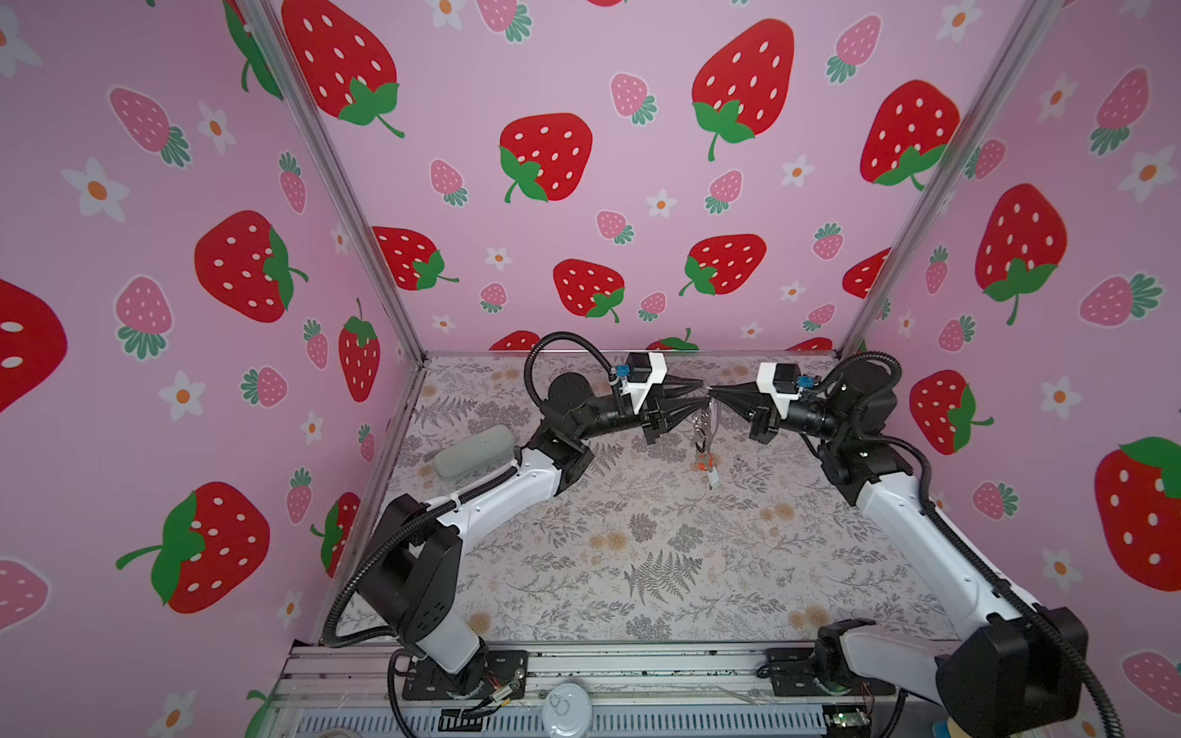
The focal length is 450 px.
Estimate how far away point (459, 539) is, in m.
0.452
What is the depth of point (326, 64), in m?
0.752
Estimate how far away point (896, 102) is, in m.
0.807
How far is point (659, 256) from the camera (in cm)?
106.3
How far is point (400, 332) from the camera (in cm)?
118.3
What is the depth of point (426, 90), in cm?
79.7
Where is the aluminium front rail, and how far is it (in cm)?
(318, 674), 76.9 cm
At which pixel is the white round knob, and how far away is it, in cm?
(567, 708), 67.7 cm
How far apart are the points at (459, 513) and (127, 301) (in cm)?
46.3
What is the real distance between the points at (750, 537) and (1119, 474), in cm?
53.6
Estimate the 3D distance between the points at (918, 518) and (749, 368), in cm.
75.0
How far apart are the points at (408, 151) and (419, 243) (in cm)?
20.9
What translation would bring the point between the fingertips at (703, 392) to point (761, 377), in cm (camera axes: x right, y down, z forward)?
5.4, -1.8, -9.1
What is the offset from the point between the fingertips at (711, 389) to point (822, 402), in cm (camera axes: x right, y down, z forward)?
14.2, 1.9, -5.0
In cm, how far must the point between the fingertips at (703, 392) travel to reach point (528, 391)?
25.8
